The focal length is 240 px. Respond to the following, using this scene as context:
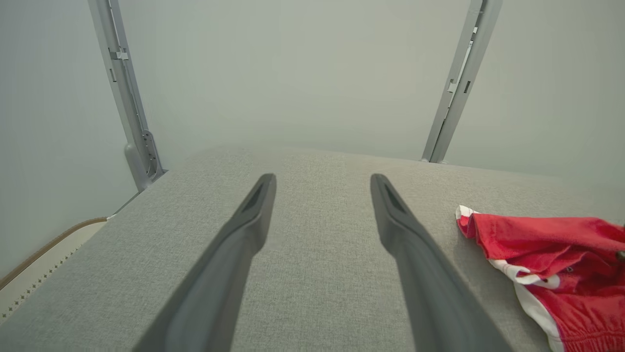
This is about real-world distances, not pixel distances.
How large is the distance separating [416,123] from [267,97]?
0.475 metres

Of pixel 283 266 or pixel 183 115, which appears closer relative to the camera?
pixel 283 266

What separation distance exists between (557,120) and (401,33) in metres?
0.550

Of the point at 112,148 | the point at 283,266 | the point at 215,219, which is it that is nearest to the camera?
the point at 283,266

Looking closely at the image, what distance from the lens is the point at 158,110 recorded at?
0.807 meters

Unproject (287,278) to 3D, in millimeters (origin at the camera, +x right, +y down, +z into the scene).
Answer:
(-25, 112, 241)

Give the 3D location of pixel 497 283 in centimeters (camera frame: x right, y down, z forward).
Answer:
(19.7, 12.2, 24.5)

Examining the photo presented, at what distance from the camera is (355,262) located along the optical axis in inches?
10.21

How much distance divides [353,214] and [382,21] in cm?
55.8

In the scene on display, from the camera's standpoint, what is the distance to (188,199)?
0.346 metres

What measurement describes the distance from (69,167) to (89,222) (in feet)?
0.465

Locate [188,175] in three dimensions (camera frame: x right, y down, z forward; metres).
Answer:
(-0.212, 0.013, 0.407)

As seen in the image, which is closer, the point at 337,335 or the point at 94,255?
the point at 337,335

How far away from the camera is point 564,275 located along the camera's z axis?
0.696 feet

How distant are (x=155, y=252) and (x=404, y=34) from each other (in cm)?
72.4

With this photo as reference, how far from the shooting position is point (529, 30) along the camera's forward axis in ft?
1.936

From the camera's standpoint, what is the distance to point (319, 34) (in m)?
0.654

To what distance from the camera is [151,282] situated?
0.231 metres

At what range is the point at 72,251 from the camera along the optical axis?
517 mm

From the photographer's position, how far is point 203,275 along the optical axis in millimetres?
63

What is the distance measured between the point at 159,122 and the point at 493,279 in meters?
0.976

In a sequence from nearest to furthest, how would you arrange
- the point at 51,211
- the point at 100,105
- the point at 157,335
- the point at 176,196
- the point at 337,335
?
the point at 157,335 → the point at 337,335 → the point at 176,196 → the point at 51,211 → the point at 100,105

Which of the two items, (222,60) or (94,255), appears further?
(222,60)
